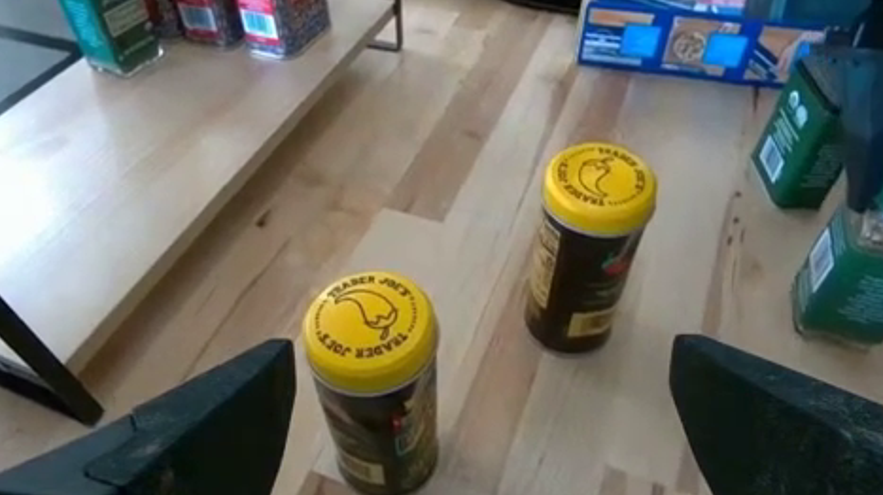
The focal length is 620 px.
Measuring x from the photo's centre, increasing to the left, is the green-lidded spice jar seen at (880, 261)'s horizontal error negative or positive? negative
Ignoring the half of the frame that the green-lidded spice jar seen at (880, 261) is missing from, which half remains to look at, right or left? right
